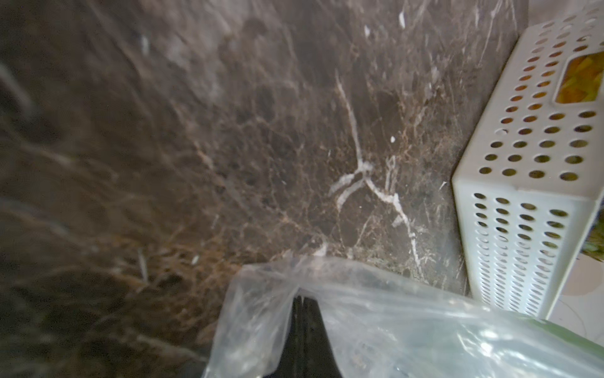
[request] What is the distance between the surface at 538,172 and the surface at 194,205, measured point to point? Use metres. Round it.
[reply] 0.24 metres.
[request] Could you tell me how far apart the surface at 260,75 and the surface at 397,60 really are? Use metres. Round it.
[reply] 0.08 metres.
[request] Between the surface at 338,76 and the surface at 165,195, what's the distance? Use metres. Round it.
[reply] 0.08 metres.
[request] Which object lies further away from the lens, the surface at 338,76 or the surface at 324,304?
[reply] The surface at 324,304.
[request] Measure how much further back the surface at 538,172 is relative to the surface at 260,75. Use metres. Round it.
[reply] 0.09 metres.
